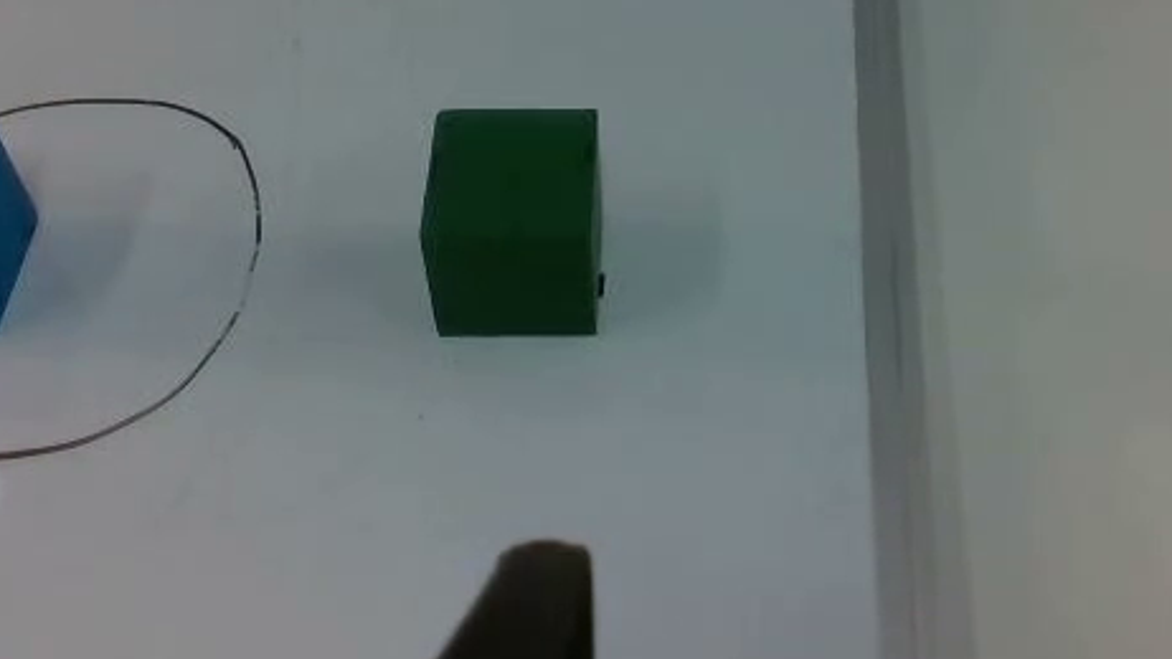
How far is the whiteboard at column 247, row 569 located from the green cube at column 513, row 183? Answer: 13.0 centimeters.
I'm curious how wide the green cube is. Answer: 5.1 centimeters.
